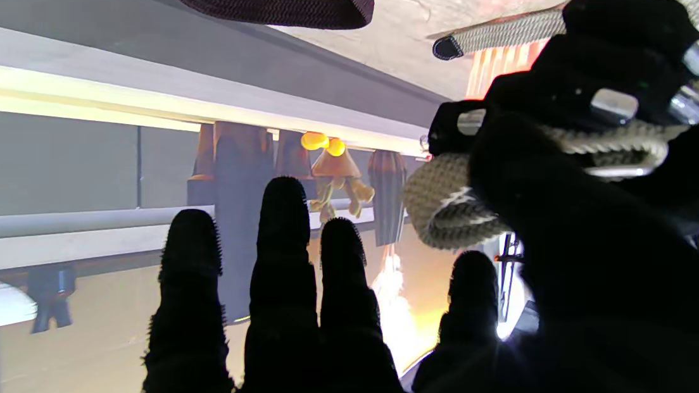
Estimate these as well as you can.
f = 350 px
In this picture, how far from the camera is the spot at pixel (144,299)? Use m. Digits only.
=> 0.365
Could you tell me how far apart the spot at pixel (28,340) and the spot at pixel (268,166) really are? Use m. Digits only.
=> 0.299
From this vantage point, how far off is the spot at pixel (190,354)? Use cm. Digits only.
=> 9.7
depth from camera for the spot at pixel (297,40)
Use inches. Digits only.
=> 19.0
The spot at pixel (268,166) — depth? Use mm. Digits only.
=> 475
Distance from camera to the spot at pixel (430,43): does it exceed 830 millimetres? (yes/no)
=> No.
